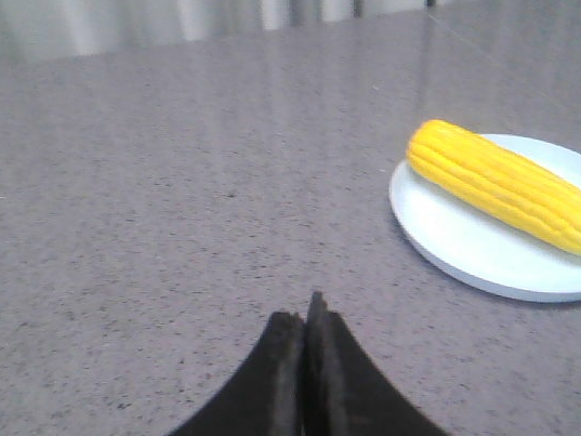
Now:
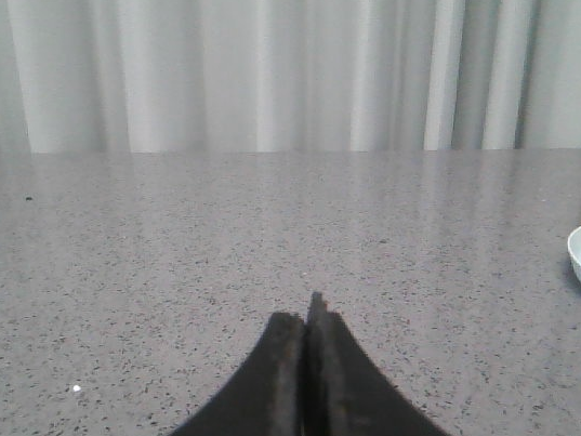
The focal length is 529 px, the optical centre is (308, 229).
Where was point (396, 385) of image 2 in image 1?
hidden
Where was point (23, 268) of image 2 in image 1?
out of view
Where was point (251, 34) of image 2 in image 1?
out of view
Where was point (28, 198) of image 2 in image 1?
out of view
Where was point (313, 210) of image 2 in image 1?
[155, 157]
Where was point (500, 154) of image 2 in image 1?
[339, 29]
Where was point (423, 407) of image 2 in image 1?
hidden
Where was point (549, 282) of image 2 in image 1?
[377, 228]
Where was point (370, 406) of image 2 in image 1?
on the gripper
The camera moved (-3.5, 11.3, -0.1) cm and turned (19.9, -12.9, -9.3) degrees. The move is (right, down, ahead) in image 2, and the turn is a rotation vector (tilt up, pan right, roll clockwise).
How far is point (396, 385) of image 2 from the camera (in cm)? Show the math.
Match in image 1: hidden, so can't triangulate
Depth by eye ≈ 25.7 cm
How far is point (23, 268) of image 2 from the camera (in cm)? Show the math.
Match in image 1: out of view, so can't triangulate
Depth by eye ≈ 38.1 cm
